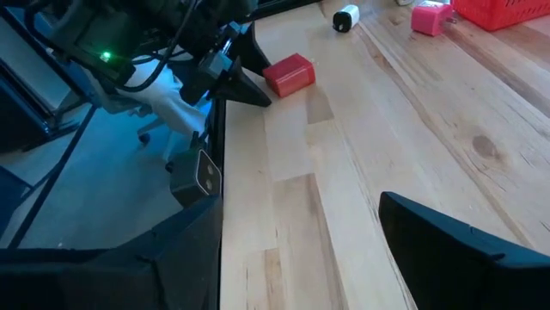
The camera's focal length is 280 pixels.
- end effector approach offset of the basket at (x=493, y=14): 28.7 centimetres
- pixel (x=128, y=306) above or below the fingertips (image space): Below
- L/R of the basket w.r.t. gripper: Right
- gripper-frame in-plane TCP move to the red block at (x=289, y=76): Left by 0.1 centimetres, then up by 2.5 centimetres
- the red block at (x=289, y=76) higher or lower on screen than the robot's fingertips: Higher
